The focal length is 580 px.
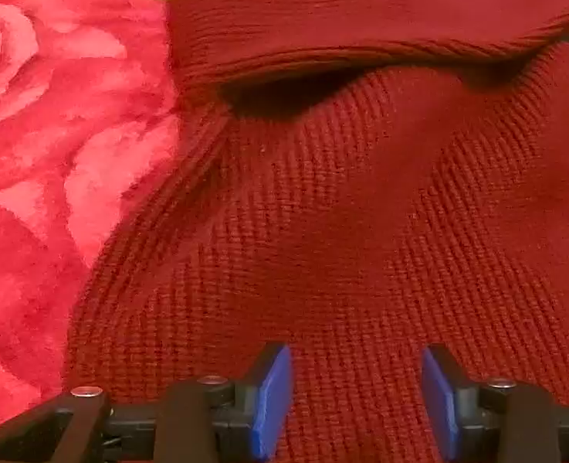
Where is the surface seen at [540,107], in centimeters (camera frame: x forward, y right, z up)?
(29.7, 14.3, 7.0)

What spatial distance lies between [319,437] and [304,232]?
0.080 m

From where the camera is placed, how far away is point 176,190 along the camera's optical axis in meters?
0.241

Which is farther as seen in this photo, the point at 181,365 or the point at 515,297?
the point at 515,297

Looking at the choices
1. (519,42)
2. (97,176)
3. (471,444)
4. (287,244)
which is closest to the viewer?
(471,444)

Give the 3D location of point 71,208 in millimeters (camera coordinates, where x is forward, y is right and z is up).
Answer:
(261, -102, 10)

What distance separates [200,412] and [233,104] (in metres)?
0.211

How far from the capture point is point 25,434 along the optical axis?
83mm

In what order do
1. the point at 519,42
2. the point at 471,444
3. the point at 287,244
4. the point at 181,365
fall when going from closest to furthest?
the point at 471,444 < the point at 181,365 < the point at 287,244 < the point at 519,42

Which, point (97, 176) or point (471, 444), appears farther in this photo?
point (97, 176)

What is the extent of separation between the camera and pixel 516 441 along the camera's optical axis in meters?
0.077

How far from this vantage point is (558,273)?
255 mm

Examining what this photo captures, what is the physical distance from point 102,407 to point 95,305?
0.388 ft

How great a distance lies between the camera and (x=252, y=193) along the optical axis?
23.4 centimetres

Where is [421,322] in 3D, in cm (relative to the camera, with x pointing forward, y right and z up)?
(23.2, 5.6, -3.8)

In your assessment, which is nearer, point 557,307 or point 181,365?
point 181,365

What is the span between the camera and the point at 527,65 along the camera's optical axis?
322 mm

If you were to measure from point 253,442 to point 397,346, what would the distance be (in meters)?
0.140

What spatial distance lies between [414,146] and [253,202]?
94 mm

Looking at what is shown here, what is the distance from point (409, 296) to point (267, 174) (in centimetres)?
7.9

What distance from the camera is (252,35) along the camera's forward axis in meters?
0.303

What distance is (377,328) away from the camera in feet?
0.744

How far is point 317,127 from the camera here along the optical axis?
0.856ft
